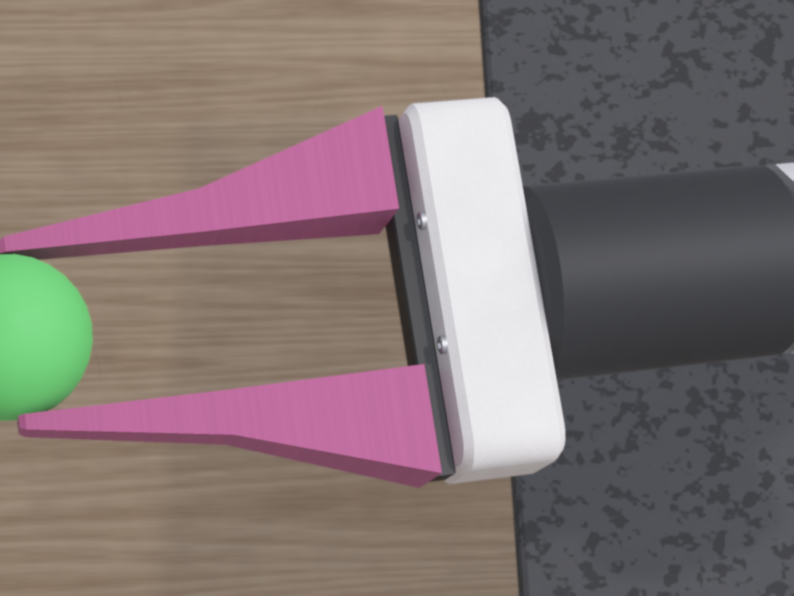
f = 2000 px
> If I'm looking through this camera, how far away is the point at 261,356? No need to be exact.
1595 mm
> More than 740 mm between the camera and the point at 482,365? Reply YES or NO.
NO
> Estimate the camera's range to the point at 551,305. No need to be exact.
527 mm
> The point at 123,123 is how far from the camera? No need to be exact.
1744 mm
